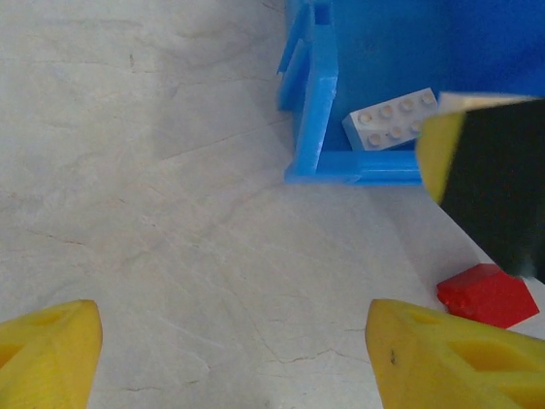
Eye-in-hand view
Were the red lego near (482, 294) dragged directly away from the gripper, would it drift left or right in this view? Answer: Right.
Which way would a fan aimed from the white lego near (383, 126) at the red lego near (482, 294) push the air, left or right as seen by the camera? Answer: Right.
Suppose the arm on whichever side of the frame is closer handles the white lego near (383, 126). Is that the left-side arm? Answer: No.
